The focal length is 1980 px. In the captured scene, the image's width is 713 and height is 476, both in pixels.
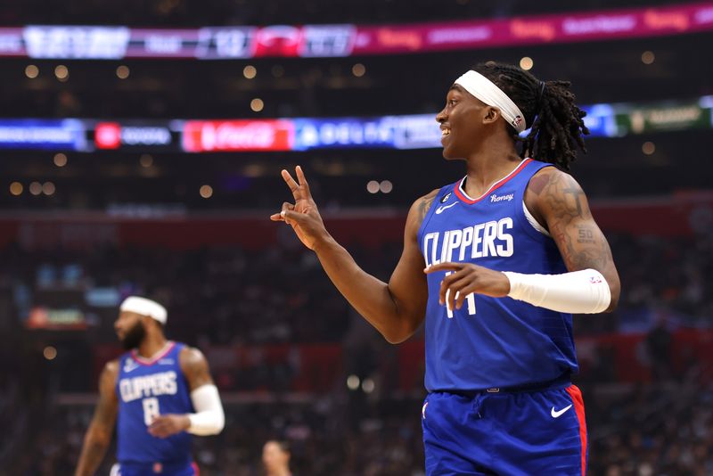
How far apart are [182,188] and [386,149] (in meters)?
8.53

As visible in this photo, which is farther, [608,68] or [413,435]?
[608,68]

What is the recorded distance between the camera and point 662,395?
126ft

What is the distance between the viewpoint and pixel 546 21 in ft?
175

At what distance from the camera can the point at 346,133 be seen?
5656 cm

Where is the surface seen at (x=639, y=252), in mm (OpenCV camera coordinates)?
(7094, 369, 49719)

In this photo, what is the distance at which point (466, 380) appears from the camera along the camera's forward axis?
6.96 m

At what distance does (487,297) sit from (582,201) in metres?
0.47

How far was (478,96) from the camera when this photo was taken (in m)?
7.57

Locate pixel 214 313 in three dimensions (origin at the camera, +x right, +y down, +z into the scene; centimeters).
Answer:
(-372, 197, 5191)

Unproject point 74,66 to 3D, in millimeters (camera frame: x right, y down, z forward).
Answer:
(-8259, -5023, 58062)

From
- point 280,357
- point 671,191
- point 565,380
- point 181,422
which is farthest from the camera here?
point 671,191

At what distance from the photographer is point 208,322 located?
50.2 m

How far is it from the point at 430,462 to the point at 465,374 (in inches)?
13.7

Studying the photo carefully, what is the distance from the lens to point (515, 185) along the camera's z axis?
7270 mm

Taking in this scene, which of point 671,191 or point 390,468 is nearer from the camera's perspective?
point 390,468

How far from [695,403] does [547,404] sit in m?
30.6

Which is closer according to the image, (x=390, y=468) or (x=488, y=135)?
(x=488, y=135)

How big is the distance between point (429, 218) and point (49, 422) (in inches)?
1494

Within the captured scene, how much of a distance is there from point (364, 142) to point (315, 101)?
6274 mm

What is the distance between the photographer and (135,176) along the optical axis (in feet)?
212

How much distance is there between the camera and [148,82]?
63.7m

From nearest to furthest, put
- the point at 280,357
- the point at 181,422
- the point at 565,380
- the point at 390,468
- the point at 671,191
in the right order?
the point at 565,380, the point at 181,422, the point at 390,468, the point at 280,357, the point at 671,191
